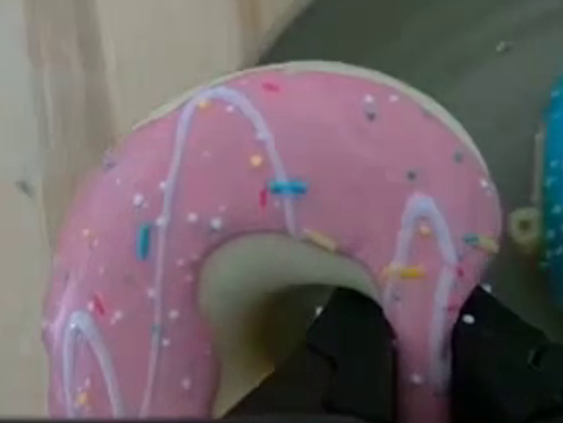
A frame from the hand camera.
What's the straight distance from pixel (299, 376) over to the pink donut at (269, 263)? Round it. Spell it out.
Answer:
Three centimetres.
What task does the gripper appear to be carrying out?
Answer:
The gripper appears to be grasping or handling a doughnut.
Depth of pixel (348, 123) from the viewer? Round it. Spell it out.
Answer:
Nine centimetres.
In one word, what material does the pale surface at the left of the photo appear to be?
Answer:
Wood
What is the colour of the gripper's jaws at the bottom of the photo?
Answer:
The gripper's jaws are black.
From the camera, how far is pixel (299, 376)? Round it. Spell it out.
Answer:
Seven centimetres.
The pink donut at (269, 263) closer than 4 centimetres to the lens? Reply YES or NO.
Answer:
NO.
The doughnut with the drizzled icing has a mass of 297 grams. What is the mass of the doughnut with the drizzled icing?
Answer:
The doughnut with the drizzled icing has a mass of 297 grams.
